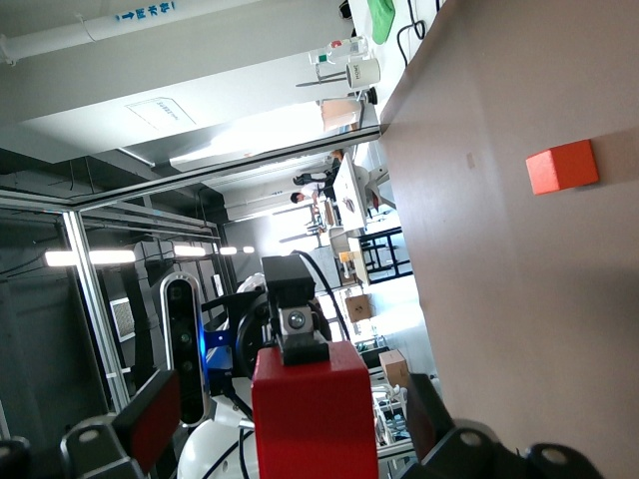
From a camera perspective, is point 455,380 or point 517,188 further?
point 455,380

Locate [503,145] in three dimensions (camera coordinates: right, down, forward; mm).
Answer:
(294, -155, 621)

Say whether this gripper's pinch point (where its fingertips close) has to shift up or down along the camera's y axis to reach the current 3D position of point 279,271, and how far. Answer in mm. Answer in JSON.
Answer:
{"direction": "up", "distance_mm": 44}

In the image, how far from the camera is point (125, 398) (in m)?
1.433

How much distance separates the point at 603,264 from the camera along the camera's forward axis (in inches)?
18.21

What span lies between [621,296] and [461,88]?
450 mm

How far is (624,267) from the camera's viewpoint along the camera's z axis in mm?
432

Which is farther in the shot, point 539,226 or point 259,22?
point 259,22

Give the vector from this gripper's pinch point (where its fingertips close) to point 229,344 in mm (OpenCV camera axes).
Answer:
(-59, 18, 126)

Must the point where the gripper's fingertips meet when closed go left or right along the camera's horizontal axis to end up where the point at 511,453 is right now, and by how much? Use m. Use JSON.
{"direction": "right", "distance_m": 0.064}

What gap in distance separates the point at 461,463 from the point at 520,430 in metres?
0.900

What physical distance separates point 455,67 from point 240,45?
232.2 centimetres

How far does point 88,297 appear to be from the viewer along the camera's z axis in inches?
55.62

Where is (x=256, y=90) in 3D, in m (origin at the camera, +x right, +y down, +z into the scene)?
(-0.514, -1.176, 3.001)

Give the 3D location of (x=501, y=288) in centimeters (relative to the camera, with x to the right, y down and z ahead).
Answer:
(35.2, 9.4, 75.3)

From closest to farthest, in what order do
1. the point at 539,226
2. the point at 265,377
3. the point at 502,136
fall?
the point at 265,377 → the point at 539,226 → the point at 502,136

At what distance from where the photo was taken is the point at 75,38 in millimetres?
2598

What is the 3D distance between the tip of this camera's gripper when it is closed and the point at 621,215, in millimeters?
434

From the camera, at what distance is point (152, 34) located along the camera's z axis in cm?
263.8

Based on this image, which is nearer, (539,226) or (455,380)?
(539,226)

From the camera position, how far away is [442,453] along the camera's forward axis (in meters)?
0.099

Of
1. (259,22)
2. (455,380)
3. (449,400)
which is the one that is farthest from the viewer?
(259,22)

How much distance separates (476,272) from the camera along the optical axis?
85.9 cm

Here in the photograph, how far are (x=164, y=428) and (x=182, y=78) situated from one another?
115.22 inches

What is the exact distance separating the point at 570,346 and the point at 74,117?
328.1 cm

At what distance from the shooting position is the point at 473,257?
852 mm

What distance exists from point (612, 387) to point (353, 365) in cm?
52.8
